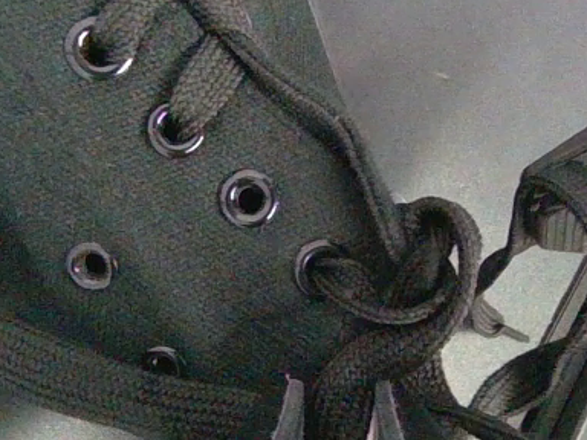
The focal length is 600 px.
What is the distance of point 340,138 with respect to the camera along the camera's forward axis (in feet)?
0.33

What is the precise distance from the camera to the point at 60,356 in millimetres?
97

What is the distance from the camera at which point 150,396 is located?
95mm

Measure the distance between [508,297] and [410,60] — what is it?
91 mm

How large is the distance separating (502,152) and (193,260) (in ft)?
0.50

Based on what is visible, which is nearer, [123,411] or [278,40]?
[123,411]

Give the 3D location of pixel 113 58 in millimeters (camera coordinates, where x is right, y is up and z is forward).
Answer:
(-28, 25, 95)

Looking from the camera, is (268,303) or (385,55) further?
(385,55)

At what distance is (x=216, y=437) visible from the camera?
9.5 centimetres

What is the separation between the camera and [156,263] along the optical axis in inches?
3.87

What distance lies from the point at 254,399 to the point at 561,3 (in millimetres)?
222

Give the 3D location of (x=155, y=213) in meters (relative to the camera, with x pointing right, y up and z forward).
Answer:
(-0.022, 0.001, 0.098)

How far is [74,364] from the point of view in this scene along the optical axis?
0.317ft

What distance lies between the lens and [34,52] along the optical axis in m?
0.09

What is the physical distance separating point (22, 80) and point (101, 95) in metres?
0.01

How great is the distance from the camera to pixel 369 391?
0.309 ft

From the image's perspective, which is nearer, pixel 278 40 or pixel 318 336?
pixel 318 336

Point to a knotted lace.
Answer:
(356, 376)
